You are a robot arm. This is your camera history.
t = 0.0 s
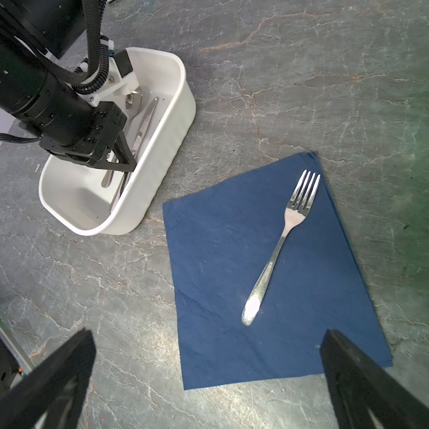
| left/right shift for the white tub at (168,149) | 46 millimetres left. |
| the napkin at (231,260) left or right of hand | Right. |
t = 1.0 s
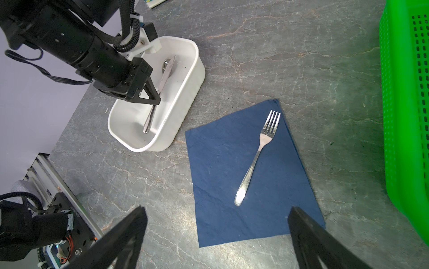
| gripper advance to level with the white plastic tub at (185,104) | 252 millimetres. |
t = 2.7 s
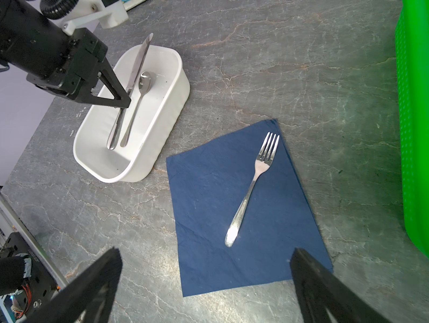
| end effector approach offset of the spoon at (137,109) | 343 millimetres. |
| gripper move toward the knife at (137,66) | 115 millimetres left, 74 millimetres up and 288 millimetres forward. |
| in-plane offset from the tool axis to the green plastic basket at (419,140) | 173 millimetres right and 32 millimetres up. |
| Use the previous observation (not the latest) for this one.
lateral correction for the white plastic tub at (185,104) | 63 millimetres left. |
